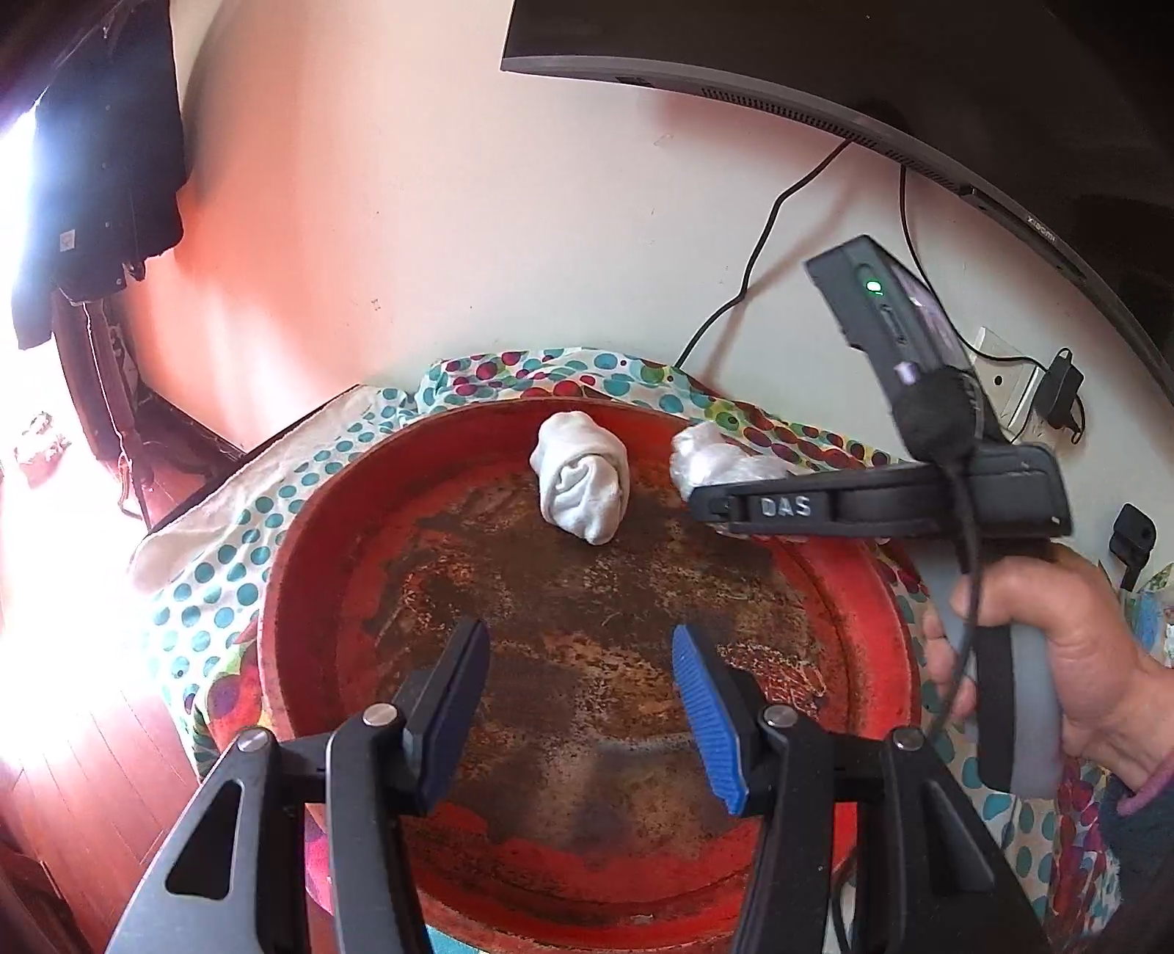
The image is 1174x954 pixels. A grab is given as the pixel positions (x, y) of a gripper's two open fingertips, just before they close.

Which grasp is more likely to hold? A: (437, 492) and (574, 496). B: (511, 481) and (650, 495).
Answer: B

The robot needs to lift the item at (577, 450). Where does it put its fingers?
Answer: [[519, 486], [636, 484]]

